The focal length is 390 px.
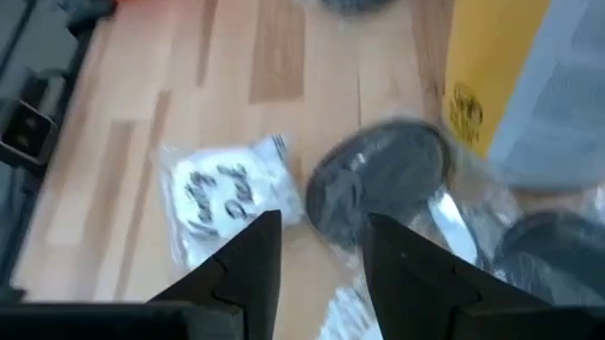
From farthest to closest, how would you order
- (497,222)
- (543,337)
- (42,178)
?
1. (42,178)
2. (497,222)
3. (543,337)

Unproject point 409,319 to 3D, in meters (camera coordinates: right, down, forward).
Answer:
(0.021, 0.029, 0.077)

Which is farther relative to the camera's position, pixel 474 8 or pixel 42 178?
pixel 42 178

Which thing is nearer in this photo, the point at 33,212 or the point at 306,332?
the point at 306,332

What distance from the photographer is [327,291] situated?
0.776ft

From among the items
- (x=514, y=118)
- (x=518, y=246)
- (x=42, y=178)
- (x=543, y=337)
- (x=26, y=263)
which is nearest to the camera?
(x=543, y=337)

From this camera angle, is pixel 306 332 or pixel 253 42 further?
pixel 253 42

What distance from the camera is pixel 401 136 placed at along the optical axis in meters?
0.254

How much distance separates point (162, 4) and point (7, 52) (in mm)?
1948

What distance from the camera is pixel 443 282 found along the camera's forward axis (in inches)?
2.65

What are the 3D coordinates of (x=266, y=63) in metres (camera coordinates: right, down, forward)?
(-0.031, -0.090, 0.325)

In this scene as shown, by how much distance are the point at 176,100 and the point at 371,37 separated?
6.79 inches

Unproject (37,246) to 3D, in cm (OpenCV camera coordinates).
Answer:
(-21.1, 6.1, 29.9)

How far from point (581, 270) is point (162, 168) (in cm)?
27.5

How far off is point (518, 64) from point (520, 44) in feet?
0.034

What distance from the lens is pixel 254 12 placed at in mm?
354

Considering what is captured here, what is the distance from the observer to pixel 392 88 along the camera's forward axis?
0.286 meters

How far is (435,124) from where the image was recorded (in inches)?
10.50

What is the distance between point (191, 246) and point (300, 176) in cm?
8.7

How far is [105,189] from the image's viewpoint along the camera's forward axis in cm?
30.7

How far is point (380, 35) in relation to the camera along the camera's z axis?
0.310 metres

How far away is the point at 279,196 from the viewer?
0.773 ft
